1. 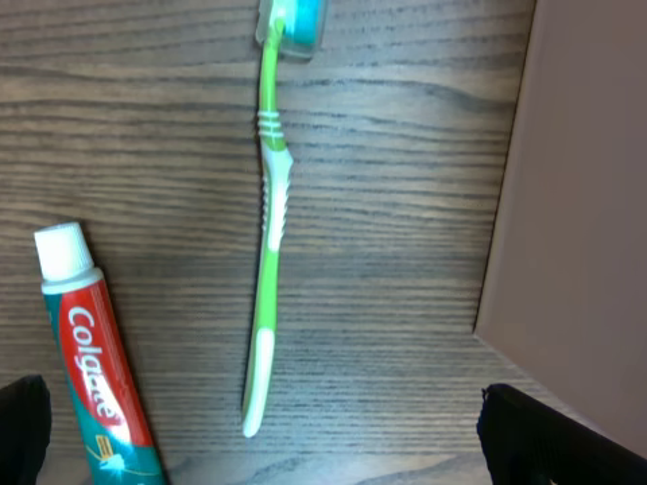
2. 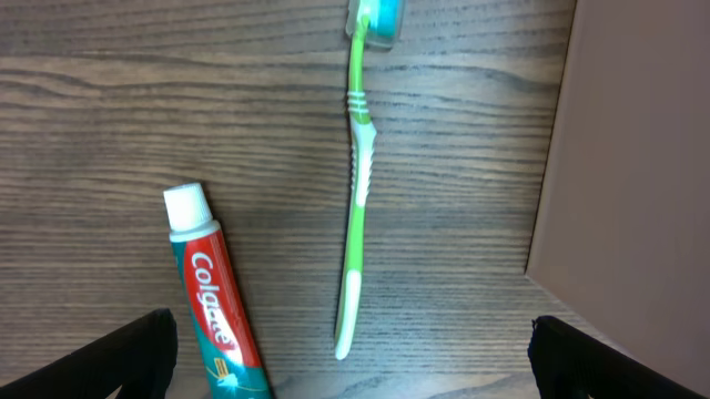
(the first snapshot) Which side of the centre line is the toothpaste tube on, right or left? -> left
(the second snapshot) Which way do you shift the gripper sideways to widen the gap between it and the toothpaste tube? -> right
